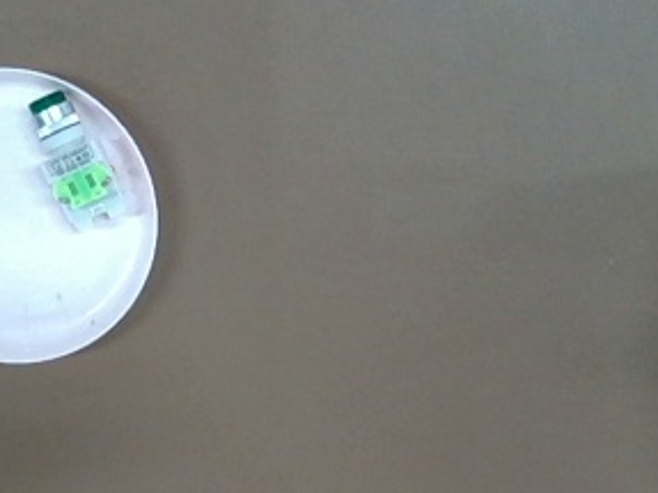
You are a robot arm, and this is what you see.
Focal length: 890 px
Query: I'm checking: the point at (599, 436) further than 52 inches from the camera?
Result: no
Query: How far are the point at (333, 296) and the point at (599, 232) from each other, in inches? Number only.
Result: 6.9
Query: If you stretched a string from the point at (113, 283) straight to the point at (81, 244), how long would it be, in inches? Number only.
Result: 1.3
Query: Looking at this photo, what's the depth of the point at (113, 283), in inches? Number only.
Result: 22.2
Query: What's the camera's distance to the point at (81, 244), in inches? Number only.
Result: 22.1
Query: The point at (47, 124) is how far from the point at (599, 436), in inches? Number only.
Result: 16.5
